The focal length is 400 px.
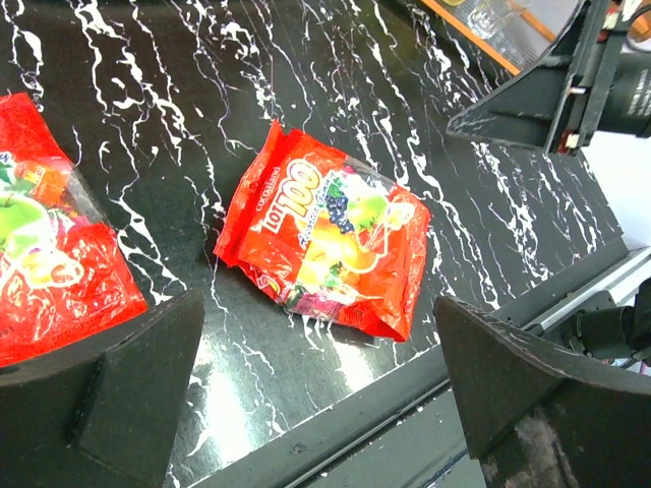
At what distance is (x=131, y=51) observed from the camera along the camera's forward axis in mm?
353

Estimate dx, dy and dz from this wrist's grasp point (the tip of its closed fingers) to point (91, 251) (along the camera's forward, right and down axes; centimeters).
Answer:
(8.3, -13.7, -1.7)

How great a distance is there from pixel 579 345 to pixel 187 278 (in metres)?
0.479

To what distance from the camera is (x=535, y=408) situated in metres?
0.089

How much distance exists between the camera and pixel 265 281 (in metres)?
0.316

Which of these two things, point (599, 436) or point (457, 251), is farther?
point (457, 251)

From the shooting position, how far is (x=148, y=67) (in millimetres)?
356

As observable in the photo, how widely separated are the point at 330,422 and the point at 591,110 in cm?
31.7

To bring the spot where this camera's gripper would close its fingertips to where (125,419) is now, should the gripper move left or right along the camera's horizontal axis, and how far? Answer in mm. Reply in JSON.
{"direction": "left", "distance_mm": 39}

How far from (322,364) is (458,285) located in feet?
0.642

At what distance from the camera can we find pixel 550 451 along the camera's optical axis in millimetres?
84

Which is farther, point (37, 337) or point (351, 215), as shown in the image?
point (351, 215)

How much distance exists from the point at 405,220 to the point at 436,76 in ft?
1.015

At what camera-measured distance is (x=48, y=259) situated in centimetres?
22.0

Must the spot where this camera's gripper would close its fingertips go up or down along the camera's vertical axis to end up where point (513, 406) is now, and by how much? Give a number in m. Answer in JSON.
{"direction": "down", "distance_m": 0.020}

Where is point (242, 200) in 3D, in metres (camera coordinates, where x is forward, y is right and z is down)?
(0.319, -0.068, -0.038)

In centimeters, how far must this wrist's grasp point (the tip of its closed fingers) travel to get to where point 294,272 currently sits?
16.1

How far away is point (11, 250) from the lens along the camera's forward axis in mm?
210

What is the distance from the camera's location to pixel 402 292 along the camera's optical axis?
13.34 inches

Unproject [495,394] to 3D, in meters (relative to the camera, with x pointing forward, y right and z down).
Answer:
(0.106, 0.046, 0.040)

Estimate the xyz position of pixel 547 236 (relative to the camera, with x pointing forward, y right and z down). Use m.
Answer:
(0.565, 0.317, -0.016)

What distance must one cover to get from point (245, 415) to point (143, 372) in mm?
243

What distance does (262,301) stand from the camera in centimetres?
34.1

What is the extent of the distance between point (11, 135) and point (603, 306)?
68.4 cm

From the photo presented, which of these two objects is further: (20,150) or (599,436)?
(20,150)

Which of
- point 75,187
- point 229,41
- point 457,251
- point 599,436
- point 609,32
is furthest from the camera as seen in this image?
point 457,251

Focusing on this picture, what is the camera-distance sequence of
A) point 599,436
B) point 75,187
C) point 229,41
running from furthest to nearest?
point 229,41
point 75,187
point 599,436
